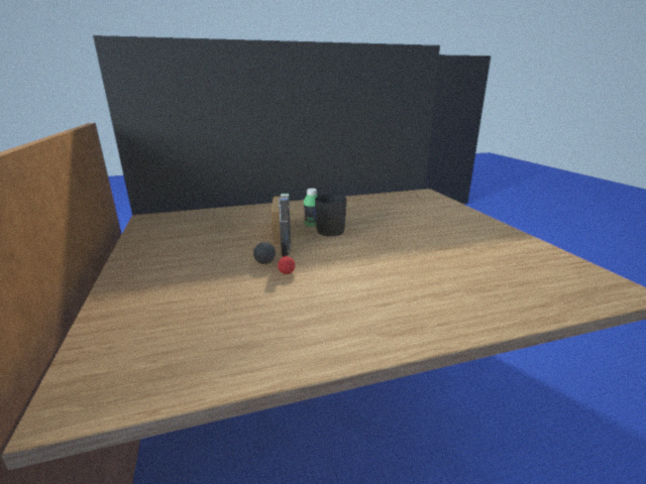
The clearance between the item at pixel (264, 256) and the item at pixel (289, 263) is 3.3 cm.
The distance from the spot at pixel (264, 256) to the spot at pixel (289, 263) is 7.7 cm.
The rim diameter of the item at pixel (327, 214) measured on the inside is 9.3 cm.
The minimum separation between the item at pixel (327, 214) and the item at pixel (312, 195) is 1.7 cm.
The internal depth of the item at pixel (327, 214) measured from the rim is 10.3 cm.
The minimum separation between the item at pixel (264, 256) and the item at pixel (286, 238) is 3.3 cm.
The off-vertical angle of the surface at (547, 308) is 90 degrees.
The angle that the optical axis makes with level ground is 23 degrees.
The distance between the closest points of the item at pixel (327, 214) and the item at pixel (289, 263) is 23.2 cm.
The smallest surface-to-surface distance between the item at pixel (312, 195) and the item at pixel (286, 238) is 15.8 cm.
